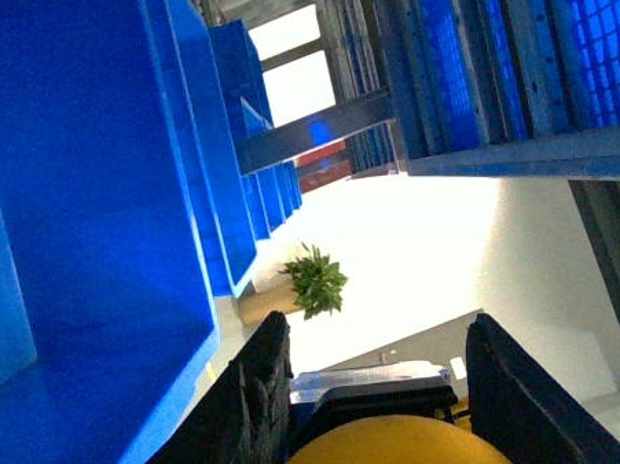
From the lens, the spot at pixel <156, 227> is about 51 centimeters away.
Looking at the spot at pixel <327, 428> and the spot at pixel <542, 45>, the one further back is the spot at pixel <542, 45>.
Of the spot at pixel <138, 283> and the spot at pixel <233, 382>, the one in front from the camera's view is the spot at pixel <233, 382>.
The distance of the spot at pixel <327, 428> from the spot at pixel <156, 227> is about 45 centimeters.
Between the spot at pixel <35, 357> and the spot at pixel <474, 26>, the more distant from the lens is the spot at pixel <474, 26>.
